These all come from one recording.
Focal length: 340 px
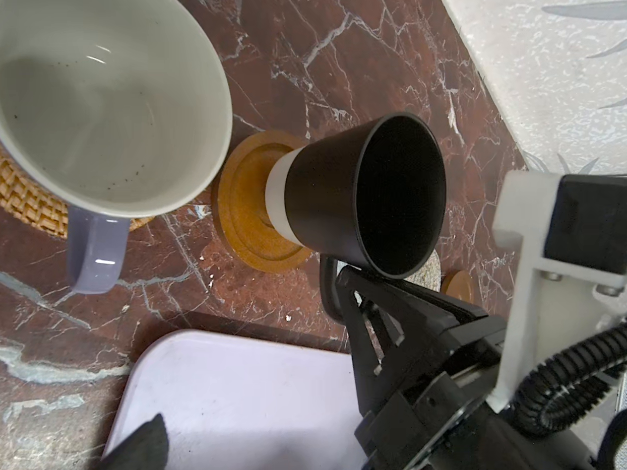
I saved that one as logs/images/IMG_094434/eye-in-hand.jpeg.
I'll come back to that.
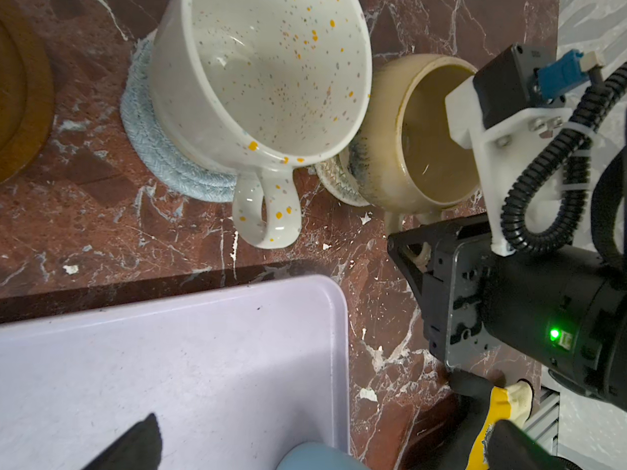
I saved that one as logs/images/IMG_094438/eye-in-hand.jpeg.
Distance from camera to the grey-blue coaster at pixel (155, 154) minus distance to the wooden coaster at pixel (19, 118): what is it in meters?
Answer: 0.037
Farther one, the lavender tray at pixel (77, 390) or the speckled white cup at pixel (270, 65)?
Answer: speckled white cup
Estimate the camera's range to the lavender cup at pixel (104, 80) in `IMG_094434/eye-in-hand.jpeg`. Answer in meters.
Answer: 0.197
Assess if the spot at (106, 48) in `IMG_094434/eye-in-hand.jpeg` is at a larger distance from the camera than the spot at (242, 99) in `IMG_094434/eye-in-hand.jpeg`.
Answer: No
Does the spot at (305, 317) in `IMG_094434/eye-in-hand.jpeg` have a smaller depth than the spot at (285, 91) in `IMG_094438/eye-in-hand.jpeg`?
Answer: No
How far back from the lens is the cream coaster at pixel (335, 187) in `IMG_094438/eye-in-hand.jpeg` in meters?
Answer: 0.282
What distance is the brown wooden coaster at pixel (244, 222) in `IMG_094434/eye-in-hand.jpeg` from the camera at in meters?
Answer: 0.268
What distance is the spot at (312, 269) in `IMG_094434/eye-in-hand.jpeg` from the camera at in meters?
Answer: 0.333
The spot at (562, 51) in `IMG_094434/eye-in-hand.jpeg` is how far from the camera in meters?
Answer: 0.509
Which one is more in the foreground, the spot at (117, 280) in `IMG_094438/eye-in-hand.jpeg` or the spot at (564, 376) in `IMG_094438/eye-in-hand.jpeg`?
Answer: spot at (564, 376) in `IMG_094438/eye-in-hand.jpeg`
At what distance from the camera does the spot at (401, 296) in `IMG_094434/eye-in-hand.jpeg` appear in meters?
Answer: 0.174
